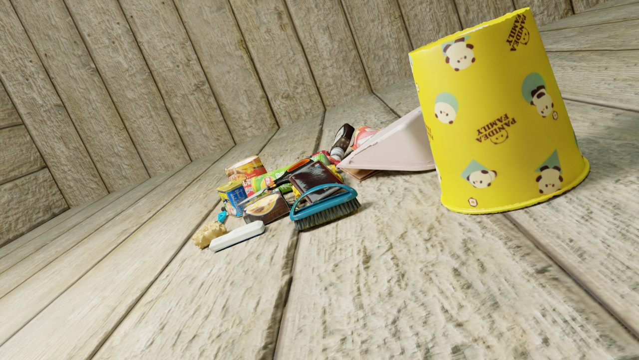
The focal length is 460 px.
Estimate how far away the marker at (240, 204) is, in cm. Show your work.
Edges: (223, 202), (257, 197)
Actual size across the line of sight: about 10.1 cm
Apparent size = sqrt((257 - 223)^2 + (202 - 197)^2) = 34 px
Distance from the camera = focal length * actual size / apparent size = 460 * 10.1 / 34 = 136.6 cm
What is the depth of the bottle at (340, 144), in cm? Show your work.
Edges: (348, 123), (335, 159)
Actual size across the line of sight: about 11.6 cm
Apparent size = sqrt((348 - 335)^2 + (159 - 123)^2) = 38 px
Distance from the camera = focal length * actual size / apparent size = 460 * 11.6 / 38 = 140.4 cm
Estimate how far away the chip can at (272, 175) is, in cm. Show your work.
Edges: (246, 193), (329, 162)
Actual size across the line of sight: about 24.5 cm
Apparent size = sqrt((329 - 246)^2 + (193 - 162)^2) = 89 px
Distance from the camera = focal length * actual size / apparent size = 460 * 24.5 / 89 = 126.6 cm
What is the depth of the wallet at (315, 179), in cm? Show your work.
Edges: (295, 196), (341, 178)
Actual size across the line of sight: about 11.8 cm
Apparent size = sqrt((341 - 295)^2 + (196 - 178)^2) = 49 px
Distance from the camera = focal length * actual size / apparent size = 460 * 11.8 / 49 = 110.8 cm
